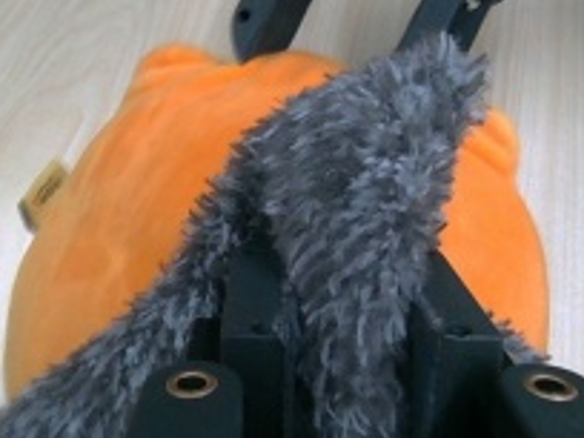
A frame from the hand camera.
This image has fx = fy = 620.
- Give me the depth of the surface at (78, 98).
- approximately 26.6 centimeters
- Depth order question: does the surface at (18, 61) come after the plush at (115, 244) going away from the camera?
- yes
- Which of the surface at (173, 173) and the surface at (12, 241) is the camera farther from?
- the surface at (12, 241)
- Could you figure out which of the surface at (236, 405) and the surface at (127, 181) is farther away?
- the surface at (127, 181)
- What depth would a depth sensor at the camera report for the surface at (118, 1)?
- approximately 30.0 centimeters
